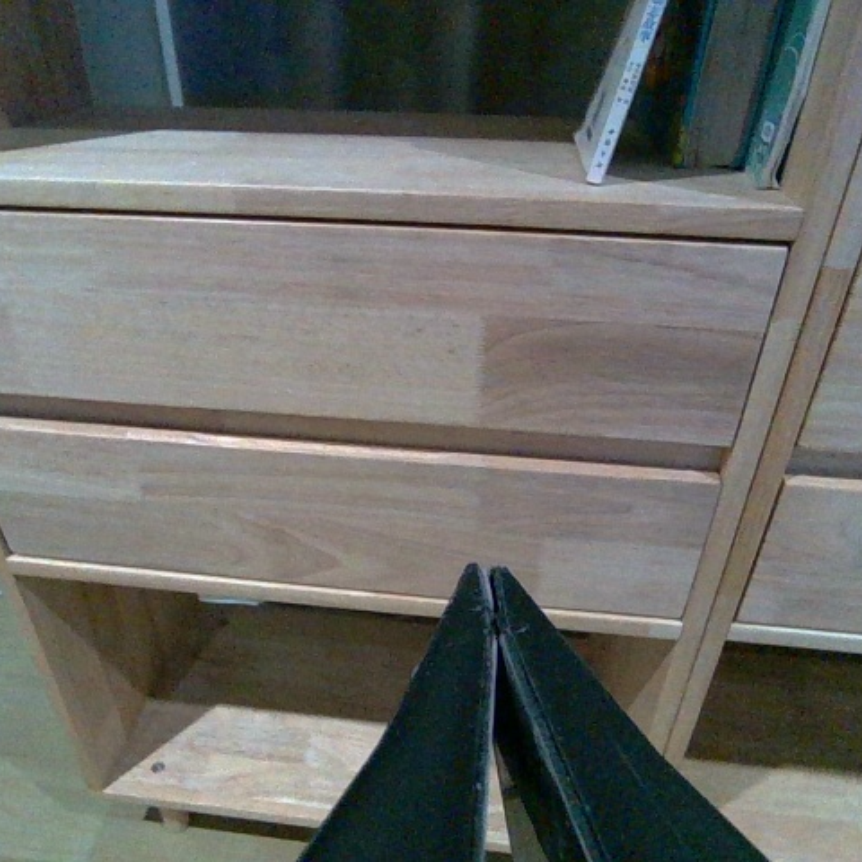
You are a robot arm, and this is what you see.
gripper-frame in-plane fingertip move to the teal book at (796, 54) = Right: 19.8 centimeters and up: 5.8 centimeters
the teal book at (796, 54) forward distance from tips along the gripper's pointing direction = 36.2 centimeters
